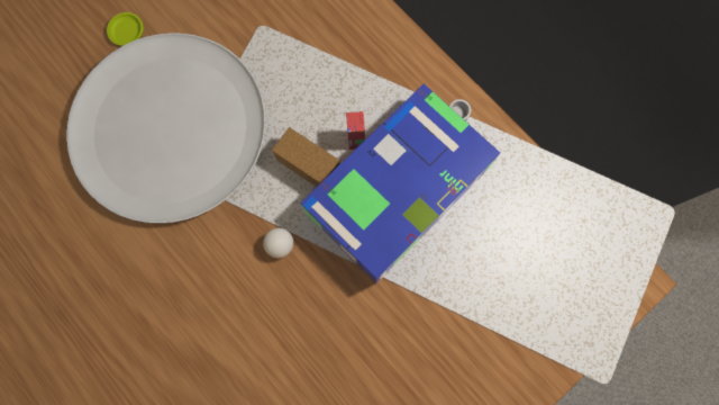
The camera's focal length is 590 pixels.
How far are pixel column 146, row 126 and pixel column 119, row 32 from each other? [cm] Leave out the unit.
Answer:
15.9
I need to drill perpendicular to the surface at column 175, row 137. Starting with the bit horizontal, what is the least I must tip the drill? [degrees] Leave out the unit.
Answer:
90
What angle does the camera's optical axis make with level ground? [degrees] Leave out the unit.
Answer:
78
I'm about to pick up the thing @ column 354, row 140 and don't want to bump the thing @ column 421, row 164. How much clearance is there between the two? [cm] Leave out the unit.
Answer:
0.7
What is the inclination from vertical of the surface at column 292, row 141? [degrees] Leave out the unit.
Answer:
90
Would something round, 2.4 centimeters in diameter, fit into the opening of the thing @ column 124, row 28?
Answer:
Yes.
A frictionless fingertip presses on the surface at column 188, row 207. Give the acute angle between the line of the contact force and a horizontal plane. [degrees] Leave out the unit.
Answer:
69
